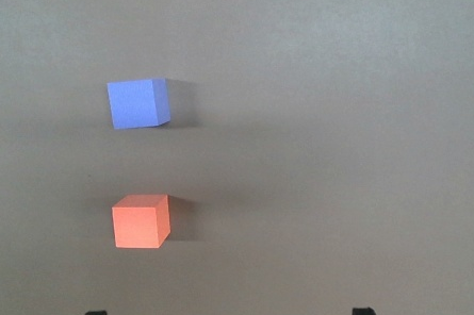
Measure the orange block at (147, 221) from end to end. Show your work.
Physical size ≈ 7.8 cm
Edges: (113, 221), (168, 221)
Size in the image = 168 − 113 = 55 px
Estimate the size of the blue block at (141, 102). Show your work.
Physical size ≈ 7.5 cm
Edges: (111, 106), (167, 100)
Size in the image = √((167 − 111)² + (106 − 100)²) = 56 px
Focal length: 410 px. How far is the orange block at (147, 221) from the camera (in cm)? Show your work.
Distance = focal length × physical size / size in the image = 410 × 7.8 / 55 = 58.1 cm
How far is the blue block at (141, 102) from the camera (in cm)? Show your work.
Distance = focal length × physical size / size in the image = 410 × 7.5 / 56 = 54.9 cm
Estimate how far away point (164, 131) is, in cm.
60.2
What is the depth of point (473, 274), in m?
0.618
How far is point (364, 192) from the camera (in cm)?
60.1
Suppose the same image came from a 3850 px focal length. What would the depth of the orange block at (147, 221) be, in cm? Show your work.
Distance = focal length × physical size / size in the image = 3850 × 7.8 / 55 = 546.0 cm
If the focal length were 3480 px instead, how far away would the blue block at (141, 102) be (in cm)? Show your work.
Distance = focal length × physical size / size in the image = 3480 × 7.5 / 56 = 466.1 cm
